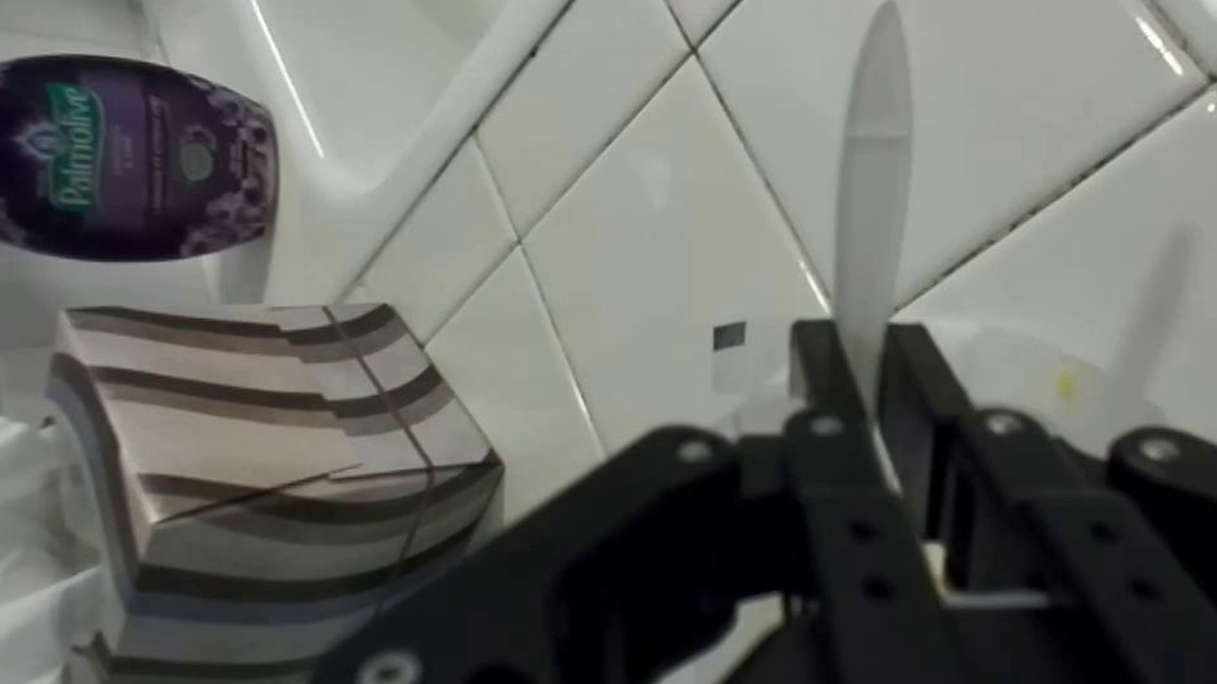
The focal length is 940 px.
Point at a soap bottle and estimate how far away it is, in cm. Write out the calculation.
Position in the image: (130, 158)
Edges: (74, 55), (74, 258)
Apparent size = 258 - 55 = 203 px
True size ≈ 9.7 cm
Depth = focal length × true size / apparent size = 940 × 9.7 / 203 = 44.9 cm
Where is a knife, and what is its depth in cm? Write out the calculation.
Position in the image: (876, 158)
Edges: (836, 203), (907, 211)
Apparent size = √((907 - 836)² + (211 - 203)²) = 71 px
True size ≈ 1.3 cm
Depth = focal length × true size / apparent size = 940 × 1.3 / 71 = 17.2 cm
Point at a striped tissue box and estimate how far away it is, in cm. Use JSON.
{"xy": [283, 478], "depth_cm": 32.2}
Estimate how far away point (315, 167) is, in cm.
49.9
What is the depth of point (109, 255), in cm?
46.8
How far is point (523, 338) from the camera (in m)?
0.376
